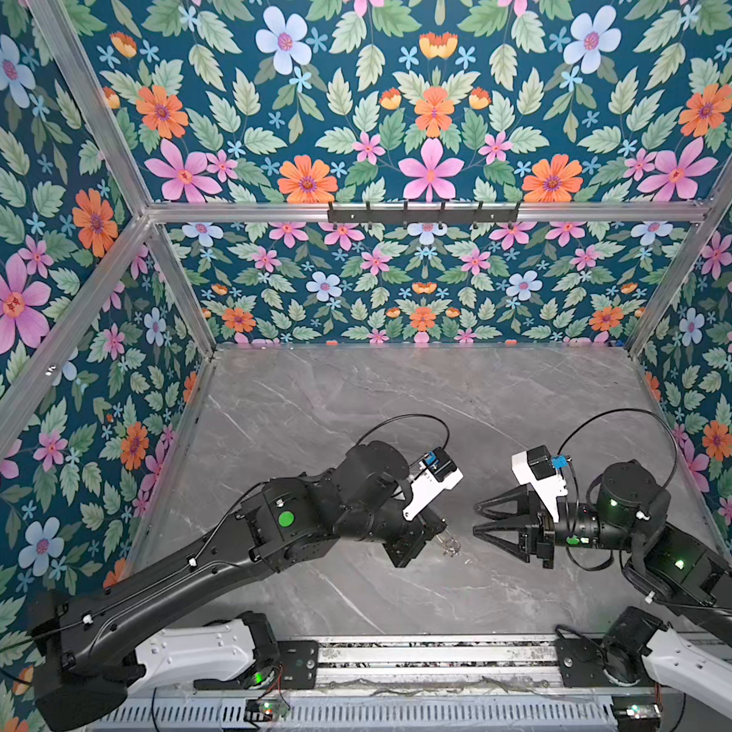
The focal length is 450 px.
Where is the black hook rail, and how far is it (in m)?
(442, 215), 0.933 m
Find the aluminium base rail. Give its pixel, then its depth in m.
(507, 661), 0.768 m
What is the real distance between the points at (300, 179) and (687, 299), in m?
0.922
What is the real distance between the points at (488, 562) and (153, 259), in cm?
97.7
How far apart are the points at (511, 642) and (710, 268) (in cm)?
87.9
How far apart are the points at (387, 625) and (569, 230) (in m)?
0.903
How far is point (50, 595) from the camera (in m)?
0.414
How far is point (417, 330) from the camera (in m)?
1.231
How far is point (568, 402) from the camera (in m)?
1.116
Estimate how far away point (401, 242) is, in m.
1.034
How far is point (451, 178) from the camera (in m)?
0.908
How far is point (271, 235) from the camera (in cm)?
100.8
